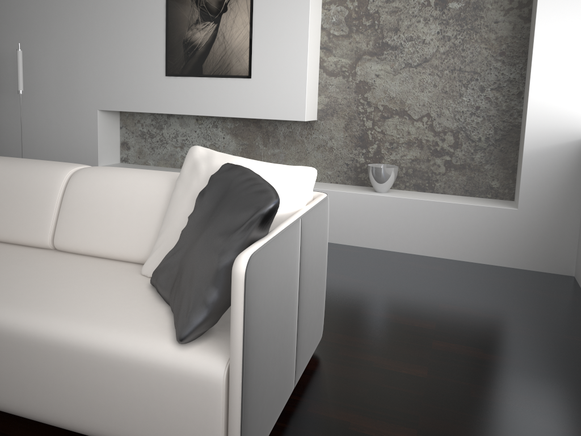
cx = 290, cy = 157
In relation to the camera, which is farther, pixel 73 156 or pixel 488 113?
pixel 73 156

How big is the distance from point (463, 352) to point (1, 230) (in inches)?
80.6

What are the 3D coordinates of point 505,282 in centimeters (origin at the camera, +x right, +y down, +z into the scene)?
(128, 74, 296)

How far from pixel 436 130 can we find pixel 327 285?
146cm

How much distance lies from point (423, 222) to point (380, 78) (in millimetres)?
1087

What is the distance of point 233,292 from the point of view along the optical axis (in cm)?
122

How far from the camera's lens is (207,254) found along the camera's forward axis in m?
1.43

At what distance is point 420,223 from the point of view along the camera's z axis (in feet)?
11.2

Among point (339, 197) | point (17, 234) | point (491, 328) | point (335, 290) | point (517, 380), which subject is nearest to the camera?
point (517, 380)

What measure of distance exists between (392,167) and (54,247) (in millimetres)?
2338

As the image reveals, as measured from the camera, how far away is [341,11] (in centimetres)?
372

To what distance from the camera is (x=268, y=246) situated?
1.34 meters

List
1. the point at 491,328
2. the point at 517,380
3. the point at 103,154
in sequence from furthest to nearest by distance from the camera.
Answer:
the point at 103,154, the point at 491,328, the point at 517,380

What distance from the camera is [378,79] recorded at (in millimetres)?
3675

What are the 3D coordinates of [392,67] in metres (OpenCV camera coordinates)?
(0.74, -0.66, 3.63)

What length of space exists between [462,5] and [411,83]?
2.03 ft

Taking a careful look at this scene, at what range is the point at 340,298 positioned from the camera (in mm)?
2637

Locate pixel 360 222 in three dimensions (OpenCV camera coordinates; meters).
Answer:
(0.49, 0.46, 3.55)

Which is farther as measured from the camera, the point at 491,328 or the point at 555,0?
the point at 555,0

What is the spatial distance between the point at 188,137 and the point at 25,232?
2.23m

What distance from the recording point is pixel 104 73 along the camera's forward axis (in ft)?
13.7

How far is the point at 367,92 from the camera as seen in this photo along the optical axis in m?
3.71

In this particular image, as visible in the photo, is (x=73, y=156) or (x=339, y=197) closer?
(x=339, y=197)
